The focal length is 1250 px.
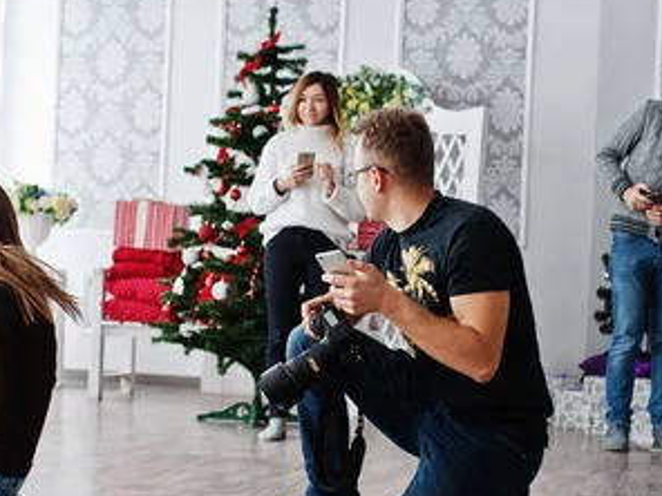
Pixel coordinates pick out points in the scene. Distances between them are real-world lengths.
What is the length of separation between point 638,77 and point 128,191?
10.1 feet

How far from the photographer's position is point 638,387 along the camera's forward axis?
5.56 m

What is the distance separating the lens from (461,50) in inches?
283

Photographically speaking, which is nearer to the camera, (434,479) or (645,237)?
(434,479)

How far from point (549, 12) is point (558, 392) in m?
2.32

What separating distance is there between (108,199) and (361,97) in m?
1.87

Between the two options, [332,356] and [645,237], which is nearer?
[332,356]

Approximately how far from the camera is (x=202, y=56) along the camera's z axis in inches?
300

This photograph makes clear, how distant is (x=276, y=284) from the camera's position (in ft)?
15.2

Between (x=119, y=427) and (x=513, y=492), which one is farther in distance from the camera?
(x=119, y=427)

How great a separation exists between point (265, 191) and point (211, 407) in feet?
6.03

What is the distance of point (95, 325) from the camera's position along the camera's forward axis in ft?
21.0

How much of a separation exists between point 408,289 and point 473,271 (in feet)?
0.74

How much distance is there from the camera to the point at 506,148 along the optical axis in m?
7.09

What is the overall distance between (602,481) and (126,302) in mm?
3144

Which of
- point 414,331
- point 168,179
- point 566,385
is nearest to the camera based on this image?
point 414,331

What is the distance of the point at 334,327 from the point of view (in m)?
2.46

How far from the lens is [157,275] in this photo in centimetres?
661

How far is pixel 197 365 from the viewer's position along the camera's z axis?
24.7 ft

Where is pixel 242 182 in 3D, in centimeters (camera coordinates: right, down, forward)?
(-38, -28, 536)

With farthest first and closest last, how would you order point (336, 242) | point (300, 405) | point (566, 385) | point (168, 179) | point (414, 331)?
point (168, 179) > point (566, 385) > point (336, 242) > point (300, 405) > point (414, 331)

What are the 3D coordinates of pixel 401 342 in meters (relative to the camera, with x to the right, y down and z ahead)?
(0.17, 0.23, 2.96)

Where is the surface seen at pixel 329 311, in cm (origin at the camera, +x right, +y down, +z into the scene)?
(0, 13, 253)
